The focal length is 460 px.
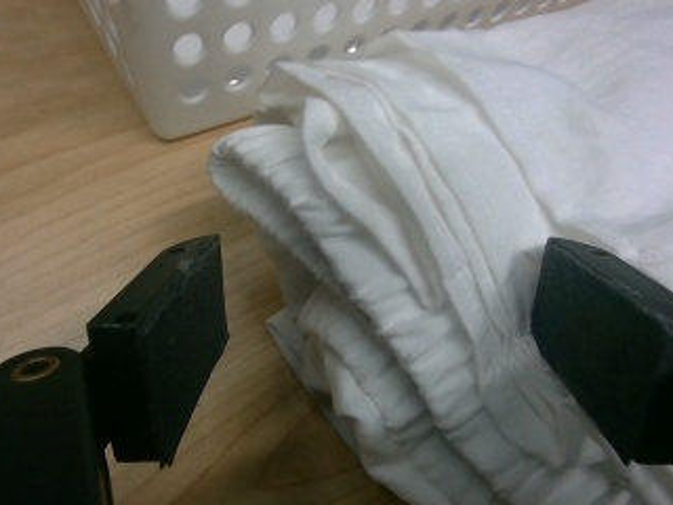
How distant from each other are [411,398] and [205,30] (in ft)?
0.355

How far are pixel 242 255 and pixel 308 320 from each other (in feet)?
0.168

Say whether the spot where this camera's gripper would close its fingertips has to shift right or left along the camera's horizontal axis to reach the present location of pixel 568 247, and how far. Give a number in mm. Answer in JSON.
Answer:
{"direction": "right", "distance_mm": 34}

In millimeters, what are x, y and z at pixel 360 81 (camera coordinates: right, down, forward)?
(6, -39, 104)

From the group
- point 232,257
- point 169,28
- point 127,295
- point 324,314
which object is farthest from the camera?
point 232,257

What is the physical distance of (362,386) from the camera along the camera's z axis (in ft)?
0.298

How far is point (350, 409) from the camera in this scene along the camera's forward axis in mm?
89

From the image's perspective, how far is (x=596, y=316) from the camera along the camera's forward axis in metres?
0.077

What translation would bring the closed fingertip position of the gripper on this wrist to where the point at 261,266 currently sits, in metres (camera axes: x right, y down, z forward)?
(-0.034, -0.002, 0.027)

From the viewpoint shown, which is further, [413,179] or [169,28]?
[169,28]

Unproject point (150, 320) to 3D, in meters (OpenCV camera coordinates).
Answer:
(-0.028, 0.010, 0.067)

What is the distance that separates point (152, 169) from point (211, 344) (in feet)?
0.272

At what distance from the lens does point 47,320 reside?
0.121 metres

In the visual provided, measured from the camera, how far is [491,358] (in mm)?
89

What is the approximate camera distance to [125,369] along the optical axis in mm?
66

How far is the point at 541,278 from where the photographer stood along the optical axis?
0.306 feet

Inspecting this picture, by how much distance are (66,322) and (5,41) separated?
116 millimetres

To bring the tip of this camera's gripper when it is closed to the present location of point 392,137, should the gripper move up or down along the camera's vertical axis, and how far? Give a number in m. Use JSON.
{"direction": "up", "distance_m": 0.030}

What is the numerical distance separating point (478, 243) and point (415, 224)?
0.016 metres

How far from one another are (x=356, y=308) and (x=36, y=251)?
0.099 m

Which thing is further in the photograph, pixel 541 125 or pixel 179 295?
pixel 541 125

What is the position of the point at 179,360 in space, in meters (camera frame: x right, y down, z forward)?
(-0.026, 0.018, 0.076)

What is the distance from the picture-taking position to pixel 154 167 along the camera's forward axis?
0.150 metres

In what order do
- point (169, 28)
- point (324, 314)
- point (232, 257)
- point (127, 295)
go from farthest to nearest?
point (232, 257) → point (169, 28) → point (324, 314) → point (127, 295)

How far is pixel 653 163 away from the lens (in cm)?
15.9

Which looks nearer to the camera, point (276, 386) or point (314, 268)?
point (314, 268)

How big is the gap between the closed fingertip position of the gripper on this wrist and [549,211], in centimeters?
4.7
